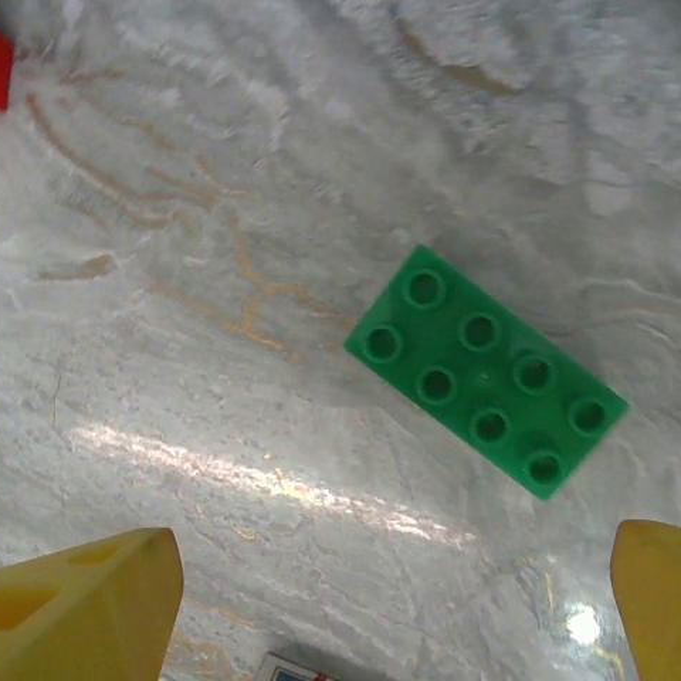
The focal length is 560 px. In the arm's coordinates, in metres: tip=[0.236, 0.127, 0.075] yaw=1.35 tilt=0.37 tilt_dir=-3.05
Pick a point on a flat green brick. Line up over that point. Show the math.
Flat green brick: pixel (484, 371)
Where the gripper would land: (421, 445)
Error right in the image ≈ 0.016 m
Error up in the image ≈ 0.024 m
Image right, in the arm's axes = (cos(yaw), sin(yaw)) = (cos(1.35), sin(1.35)) = (0.219, 0.976)
Image up, in the arm's axes = (-sin(yaw), cos(yaw)) = (-0.976, 0.219)
Move = error right * image right + error up * image up = 0.016 * (0.219, 0.976) + 0.024 * (-0.976, 0.219) = (-0.020, 0.021) m
Goal = tip + move = (0.236, 0.127) + (-0.020, 0.021) = (0.216, 0.148) m
Length of the move = sqrt((-0.020)^2 + 0.021^2) = 0.029 m
Lined up to begin with (within 0.02 m)? 0.029 >= 0.02, so no
